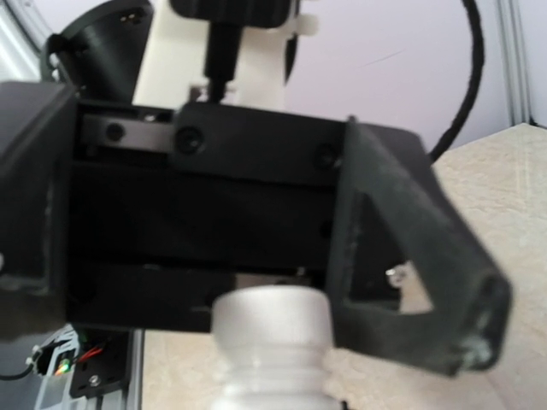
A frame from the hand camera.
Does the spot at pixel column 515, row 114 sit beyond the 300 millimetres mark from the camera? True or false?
true

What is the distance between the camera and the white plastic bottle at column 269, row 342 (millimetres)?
Estimated at 77 millimetres.

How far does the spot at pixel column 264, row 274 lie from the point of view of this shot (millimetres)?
About 127 millimetres from the camera.

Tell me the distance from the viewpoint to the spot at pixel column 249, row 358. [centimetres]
7.6 centimetres or so.

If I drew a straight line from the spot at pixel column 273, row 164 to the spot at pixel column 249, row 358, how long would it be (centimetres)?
Around 5.9 centimetres, point to point.

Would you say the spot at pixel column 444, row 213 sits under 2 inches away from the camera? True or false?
false

